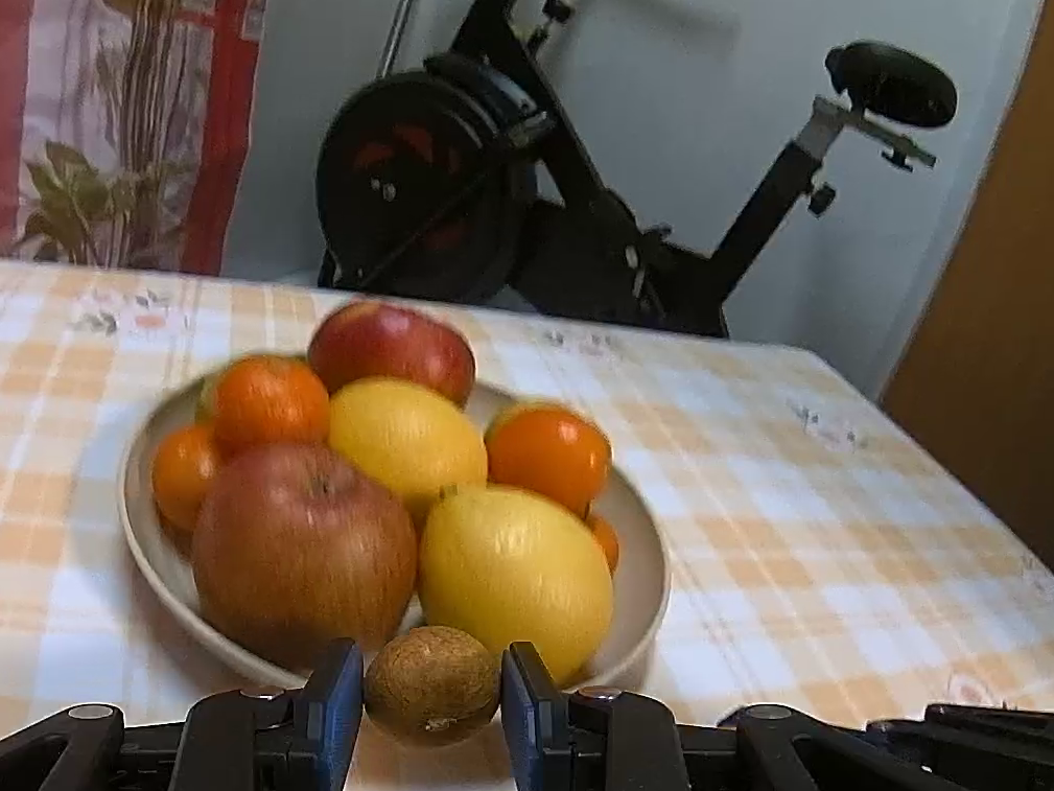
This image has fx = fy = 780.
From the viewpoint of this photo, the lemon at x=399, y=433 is 253mm away.
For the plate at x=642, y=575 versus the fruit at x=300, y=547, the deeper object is the plate.
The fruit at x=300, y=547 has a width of 63mm.
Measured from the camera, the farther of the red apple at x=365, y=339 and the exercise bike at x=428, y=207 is the exercise bike.
